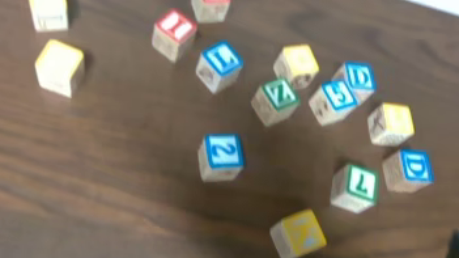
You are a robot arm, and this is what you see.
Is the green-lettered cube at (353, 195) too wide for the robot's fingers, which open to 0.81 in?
yes
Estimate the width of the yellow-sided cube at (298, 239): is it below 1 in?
no
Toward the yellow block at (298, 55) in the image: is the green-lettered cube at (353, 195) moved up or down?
up
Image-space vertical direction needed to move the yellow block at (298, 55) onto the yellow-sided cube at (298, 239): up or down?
down
